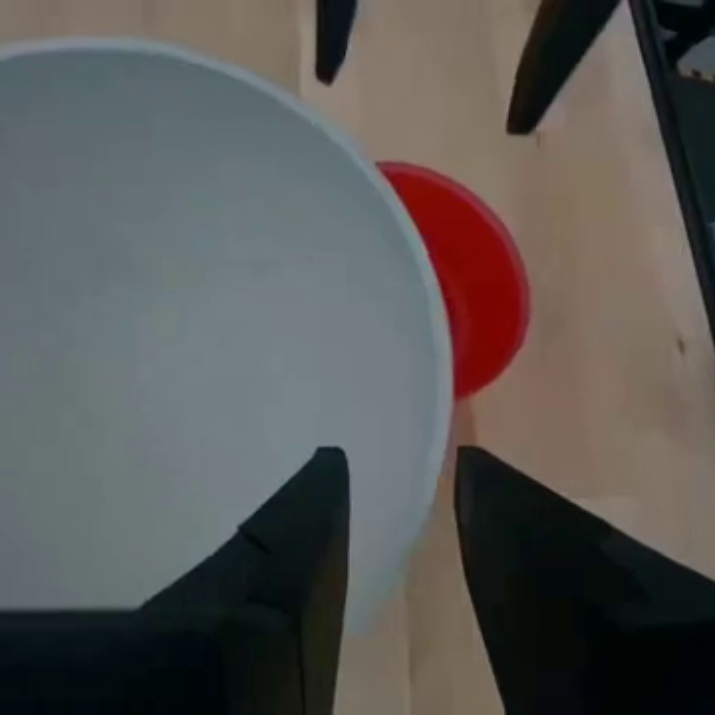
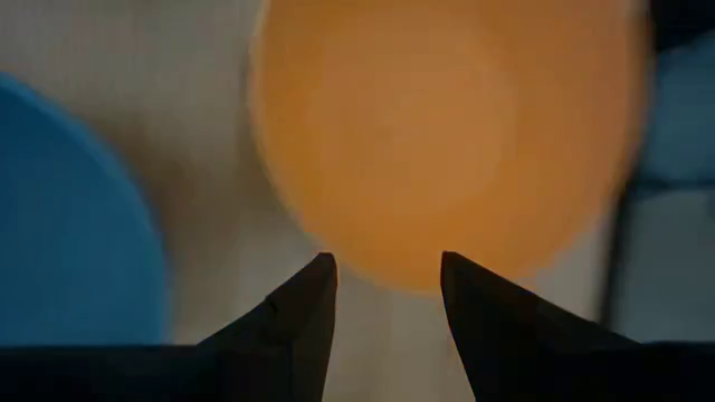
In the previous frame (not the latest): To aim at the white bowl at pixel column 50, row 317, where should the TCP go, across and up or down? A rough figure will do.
Left: 101 mm, then up: 3 mm
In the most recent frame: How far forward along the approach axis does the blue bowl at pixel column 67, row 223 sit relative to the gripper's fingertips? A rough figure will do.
About 60 mm
